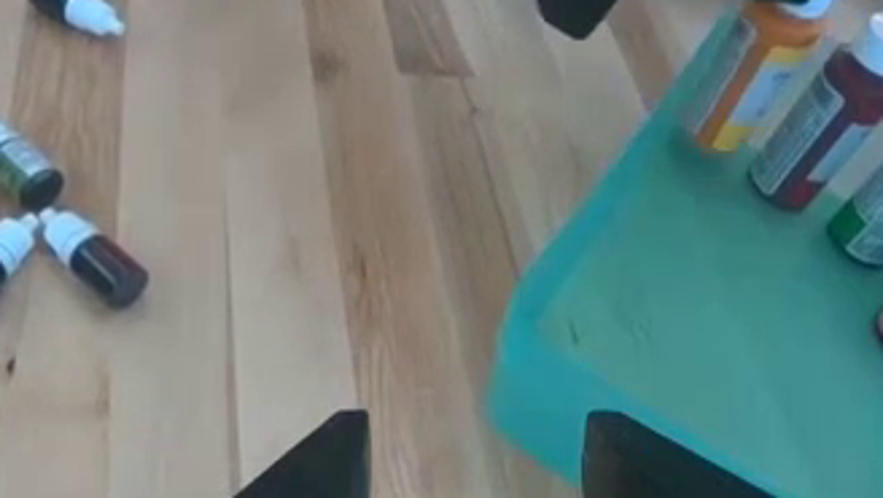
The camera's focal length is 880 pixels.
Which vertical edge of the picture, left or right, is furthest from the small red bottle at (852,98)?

Left

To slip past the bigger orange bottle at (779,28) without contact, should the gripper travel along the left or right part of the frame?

Left

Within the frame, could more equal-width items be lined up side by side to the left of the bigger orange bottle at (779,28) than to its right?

Yes

